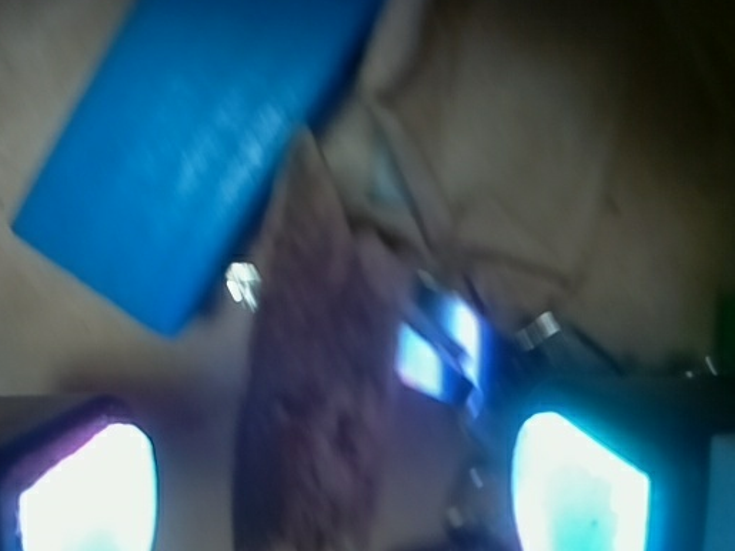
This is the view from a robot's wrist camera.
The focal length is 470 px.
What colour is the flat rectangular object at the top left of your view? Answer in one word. Blue
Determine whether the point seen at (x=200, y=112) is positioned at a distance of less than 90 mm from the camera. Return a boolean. True
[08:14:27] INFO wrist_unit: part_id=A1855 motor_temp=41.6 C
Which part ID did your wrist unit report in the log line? The wrist unit reported part ID A1855.
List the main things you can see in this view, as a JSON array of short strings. ["blue rectangular object", "brownish-purple pointed object", "two brightly lit gripper fingertips", "small shiny objects"]
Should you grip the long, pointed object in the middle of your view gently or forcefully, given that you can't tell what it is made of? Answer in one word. Gently
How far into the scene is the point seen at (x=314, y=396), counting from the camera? Roughly 82 mm from the viewpoint.
